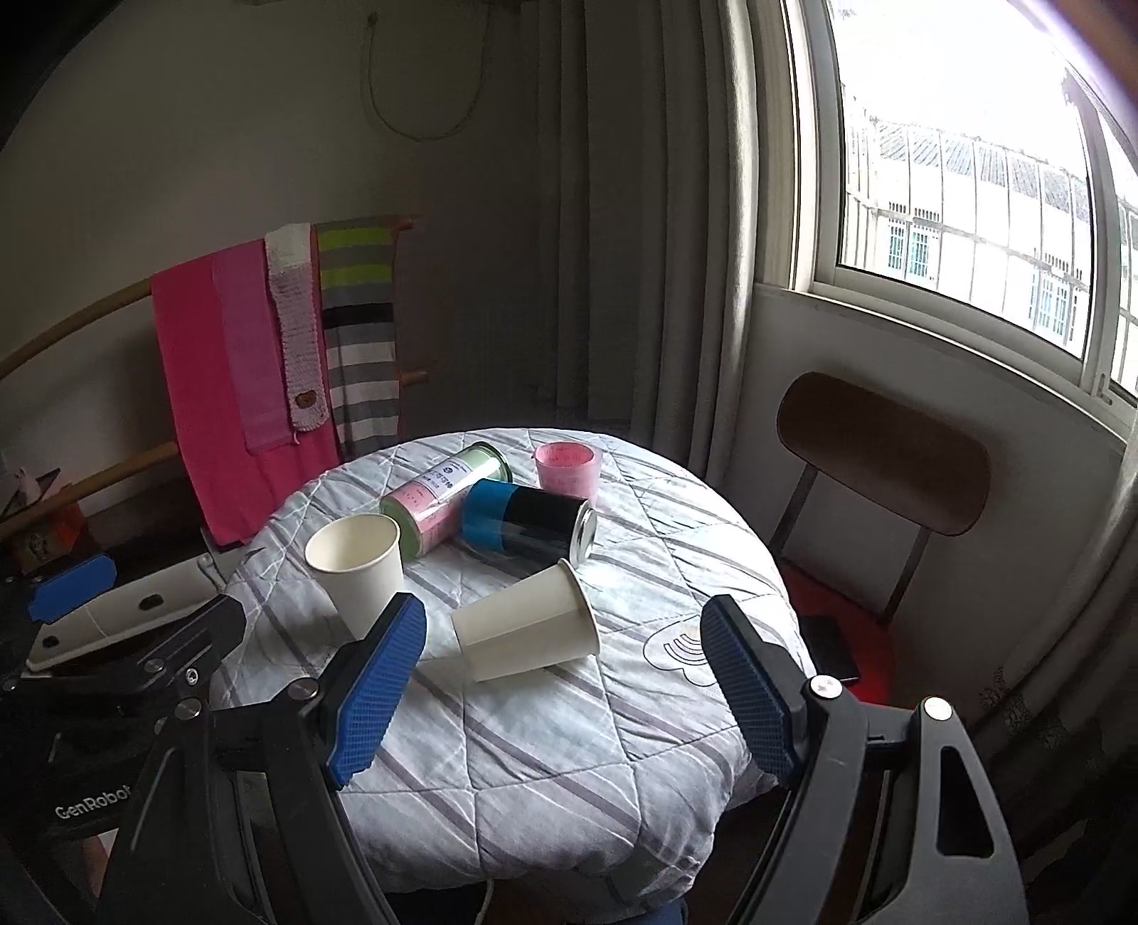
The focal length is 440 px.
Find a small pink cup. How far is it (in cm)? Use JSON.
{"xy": [567, 467], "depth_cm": 42.8}
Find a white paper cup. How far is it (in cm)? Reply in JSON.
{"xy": [535, 624], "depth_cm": 27.0}
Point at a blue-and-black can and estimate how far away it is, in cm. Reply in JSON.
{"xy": [535, 525], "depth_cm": 37.9}
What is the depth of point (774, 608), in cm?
35.2
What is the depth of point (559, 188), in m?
1.093
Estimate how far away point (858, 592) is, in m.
0.764
